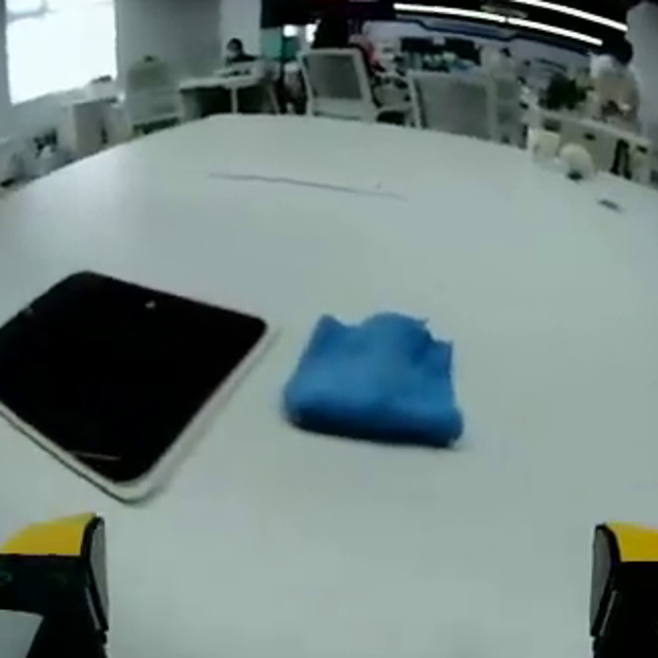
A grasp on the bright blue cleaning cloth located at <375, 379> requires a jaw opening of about 9.3 centimeters.
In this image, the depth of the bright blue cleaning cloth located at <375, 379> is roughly 23.5 centimeters.
